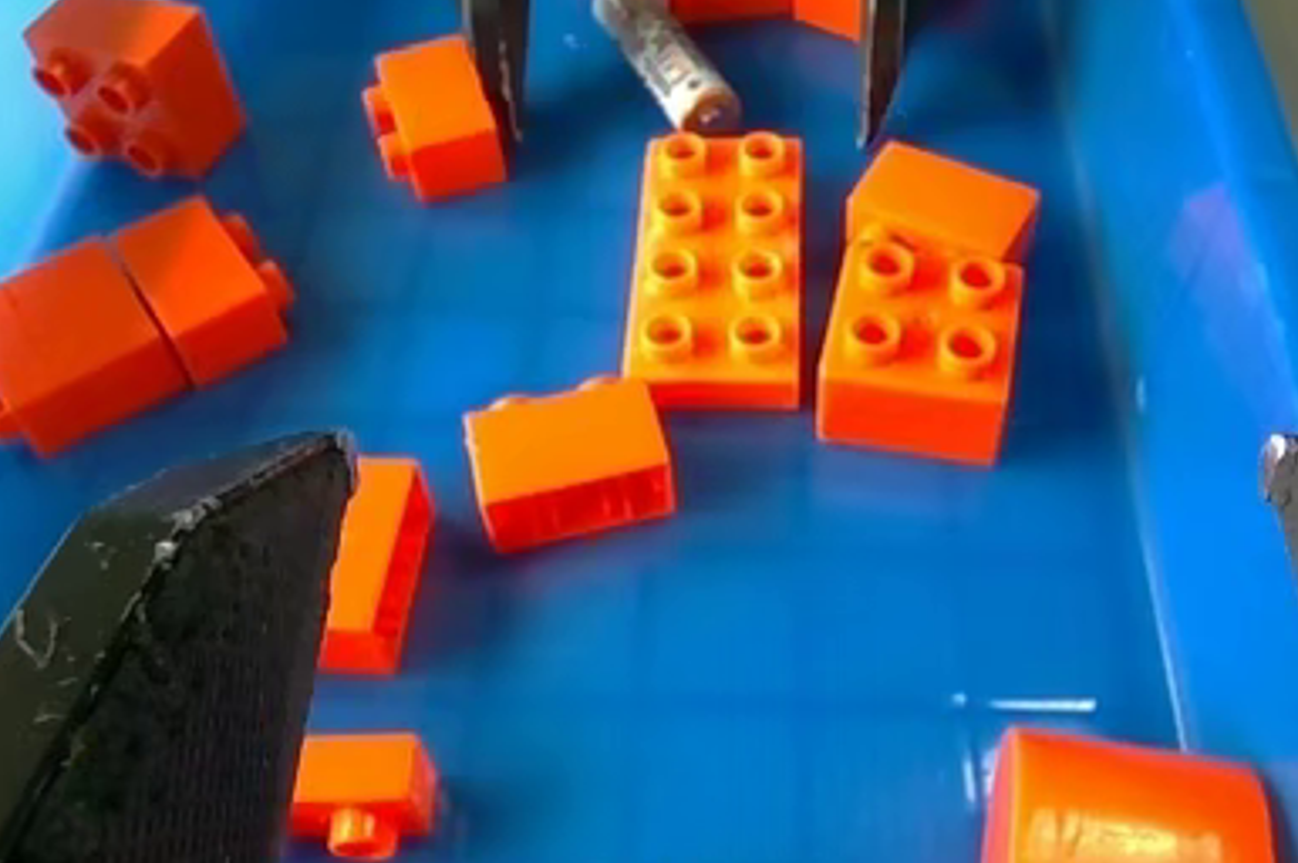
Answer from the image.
how wide would u say the small orange brick seen at (918, 338) is
Round it. Tell me briefly.
=> Best guess: 3 cm.
What distance separates the small orange brick seen at (918, 338) from the camera? Round it. Answer in a sentence.
=> That's 21 cm.
